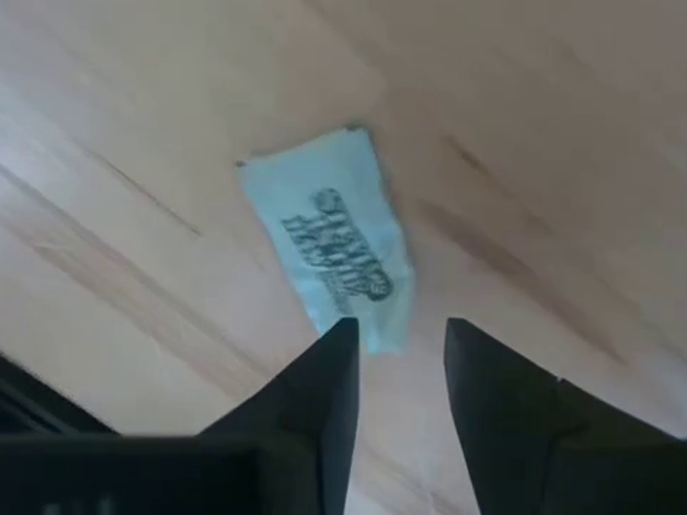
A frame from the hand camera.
How far does the surface at 181,394 lie from the point of view of this shot?
A. 16.6 cm
B. 10.9 cm
C. 25.2 cm
D. 38.4 cm
A
how far is it the surface at 138,417 to the surface at 254,362
A. 7.1 cm
B. 3.8 cm
C. 2.0 cm
A
How far is it from the surface at 62,53 over to the surface at 490,99?
A. 22.6 cm
B. 10.3 cm
B
What distance separates the surface at 272,321 from the camera?
A. 24.1 cm
B. 13.2 cm
C. 7.3 cm
D. 43.9 cm
B
In this picture, how far from the camera is the surface at 254,362?
A. 9.9 cm
B. 20.6 cm
C. 14.3 cm
D. 29.6 cm
C
quick q: the surface at 570,225 under 20 cm from the cam?
A. Yes
B. No
A
